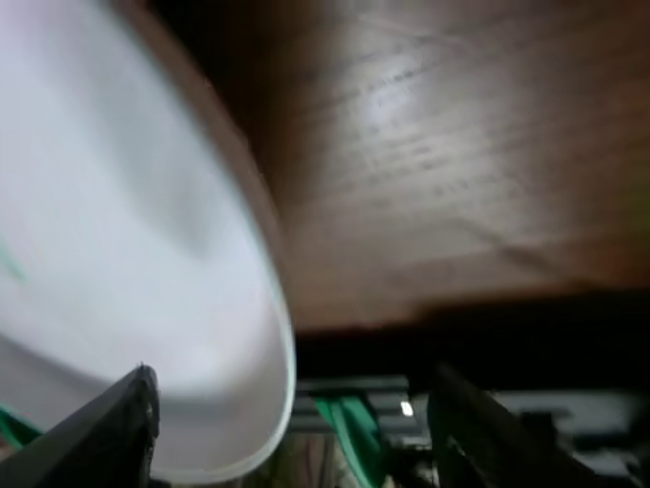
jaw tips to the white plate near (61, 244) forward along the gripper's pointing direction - 7.9 centimeters
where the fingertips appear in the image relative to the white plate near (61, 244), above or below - below
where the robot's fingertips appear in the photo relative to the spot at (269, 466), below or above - above
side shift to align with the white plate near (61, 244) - 8.7 centimeters to the left
